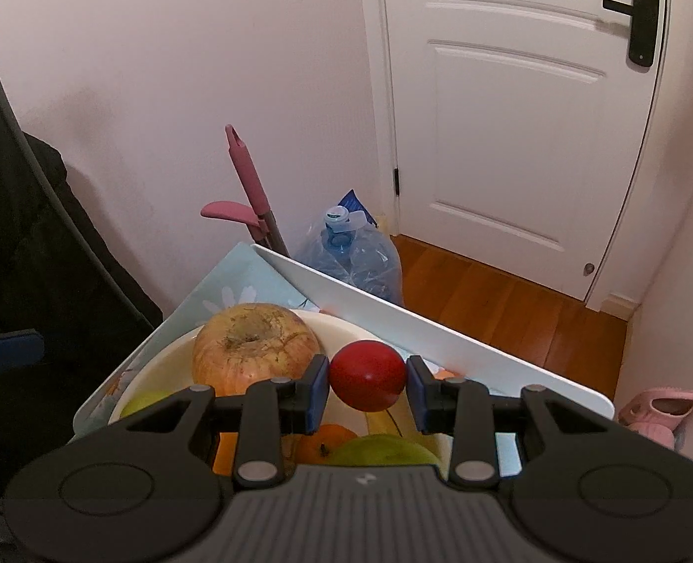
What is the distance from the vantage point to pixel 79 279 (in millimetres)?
420

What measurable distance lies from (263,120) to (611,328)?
126.3 centimetres

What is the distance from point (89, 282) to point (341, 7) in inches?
35.70

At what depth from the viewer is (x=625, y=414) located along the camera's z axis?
0.494m

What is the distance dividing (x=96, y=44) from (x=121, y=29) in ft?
0.173

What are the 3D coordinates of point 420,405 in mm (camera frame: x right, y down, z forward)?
(22, 37, 105)

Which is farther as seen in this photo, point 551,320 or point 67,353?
point 551,320

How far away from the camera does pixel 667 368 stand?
1.921 ft

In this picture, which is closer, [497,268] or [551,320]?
[551,320]

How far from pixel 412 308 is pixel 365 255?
46.1 centimetres

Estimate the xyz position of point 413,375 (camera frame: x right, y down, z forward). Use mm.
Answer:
(22, 31, 120)

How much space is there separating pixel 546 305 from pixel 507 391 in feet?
3.697

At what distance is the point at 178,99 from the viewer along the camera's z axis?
1.972 feet

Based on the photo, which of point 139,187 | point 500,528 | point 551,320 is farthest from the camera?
point 551,320

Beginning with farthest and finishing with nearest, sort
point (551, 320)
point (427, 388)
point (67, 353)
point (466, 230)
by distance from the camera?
point (466, 230) > point (551, 320) > point (67, 353) > point (427, 388)

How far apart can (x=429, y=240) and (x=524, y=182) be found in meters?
0.484

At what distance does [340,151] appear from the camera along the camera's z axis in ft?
3.559

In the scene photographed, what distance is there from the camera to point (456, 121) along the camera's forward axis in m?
0.992

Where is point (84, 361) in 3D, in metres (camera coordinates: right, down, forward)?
(-0.384, 0.117, 0.432)

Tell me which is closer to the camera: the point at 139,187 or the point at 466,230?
the point at 139,187

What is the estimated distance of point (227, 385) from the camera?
16.6cm

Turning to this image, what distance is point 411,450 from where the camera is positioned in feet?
0.443

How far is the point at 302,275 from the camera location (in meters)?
0.257
